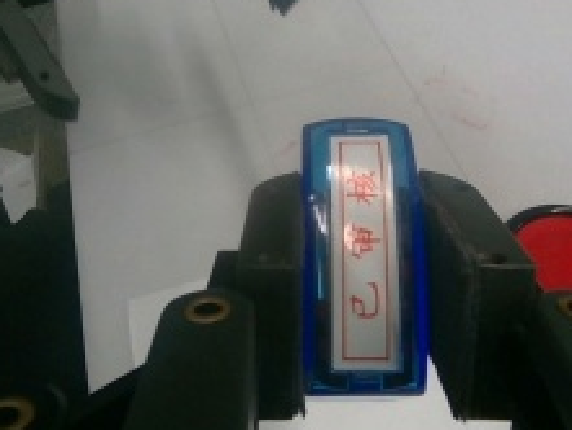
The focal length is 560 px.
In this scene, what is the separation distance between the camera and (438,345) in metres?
0.086

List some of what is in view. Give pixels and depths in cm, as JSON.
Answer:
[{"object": "blue stamp", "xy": [363, 255], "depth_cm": 8.8}]

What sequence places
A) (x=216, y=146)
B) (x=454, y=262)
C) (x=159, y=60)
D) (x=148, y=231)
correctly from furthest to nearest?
(x=159, y=60), (x=216, y=146), (x=148, y=231), (x=454, y=262)

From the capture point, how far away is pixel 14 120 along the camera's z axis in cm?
124.6

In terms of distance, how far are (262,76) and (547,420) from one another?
0.974ft

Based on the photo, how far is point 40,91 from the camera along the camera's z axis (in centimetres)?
16.9

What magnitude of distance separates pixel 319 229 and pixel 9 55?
5.13 inches

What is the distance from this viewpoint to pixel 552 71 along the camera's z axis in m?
0.322

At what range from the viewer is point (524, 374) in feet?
0.242

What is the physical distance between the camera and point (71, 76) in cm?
35.4

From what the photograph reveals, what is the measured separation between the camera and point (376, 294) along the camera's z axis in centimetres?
8.7

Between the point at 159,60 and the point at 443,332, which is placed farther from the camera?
the point at 159,60

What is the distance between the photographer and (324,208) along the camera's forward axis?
0.091 meters

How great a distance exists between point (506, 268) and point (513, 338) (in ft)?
0.033

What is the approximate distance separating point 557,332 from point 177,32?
0.347m

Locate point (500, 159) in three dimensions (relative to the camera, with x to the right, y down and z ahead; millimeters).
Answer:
(114, -30, 292)

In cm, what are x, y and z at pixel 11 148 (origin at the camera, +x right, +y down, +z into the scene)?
(-57.3, -13.9, 119.5)
